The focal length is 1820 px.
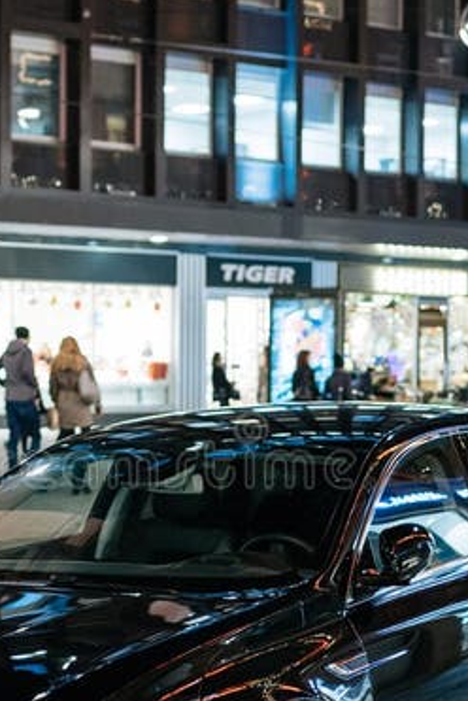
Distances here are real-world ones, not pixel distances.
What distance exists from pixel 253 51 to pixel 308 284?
605 cm

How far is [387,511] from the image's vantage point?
19.1ft

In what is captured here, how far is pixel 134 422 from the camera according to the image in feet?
22.4

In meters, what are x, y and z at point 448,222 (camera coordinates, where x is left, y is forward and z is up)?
(-5.09, 43.84, 3.04)

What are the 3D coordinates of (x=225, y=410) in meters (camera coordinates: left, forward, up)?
(0.03, 6.72, -0.22)

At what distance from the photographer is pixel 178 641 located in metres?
4.83

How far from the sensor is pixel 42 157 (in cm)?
3673

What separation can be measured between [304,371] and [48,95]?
360 inches

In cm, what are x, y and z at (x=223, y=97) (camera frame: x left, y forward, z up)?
(23, 3966, 545)

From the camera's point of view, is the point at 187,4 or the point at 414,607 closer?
the point at 414,607

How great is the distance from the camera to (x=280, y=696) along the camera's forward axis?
479 centimetres

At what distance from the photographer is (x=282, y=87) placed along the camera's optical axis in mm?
40889

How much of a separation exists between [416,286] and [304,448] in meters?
39.5

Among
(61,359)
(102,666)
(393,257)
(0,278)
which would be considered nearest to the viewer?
(102,666)

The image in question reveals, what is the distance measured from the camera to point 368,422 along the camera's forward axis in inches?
250

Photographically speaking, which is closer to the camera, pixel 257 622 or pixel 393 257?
pixel 257 622

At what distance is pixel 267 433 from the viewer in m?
6.28

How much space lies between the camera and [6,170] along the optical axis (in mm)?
35907

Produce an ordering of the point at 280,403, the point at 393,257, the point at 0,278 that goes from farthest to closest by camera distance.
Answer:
1. the point at 393,257
2. the point at 0,278
3. the point at 280,403

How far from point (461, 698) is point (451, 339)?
136 feet

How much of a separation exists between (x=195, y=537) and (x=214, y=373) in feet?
93.2

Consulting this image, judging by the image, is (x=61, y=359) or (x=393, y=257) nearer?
(x=61, y=359)

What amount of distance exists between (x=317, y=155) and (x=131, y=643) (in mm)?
37284
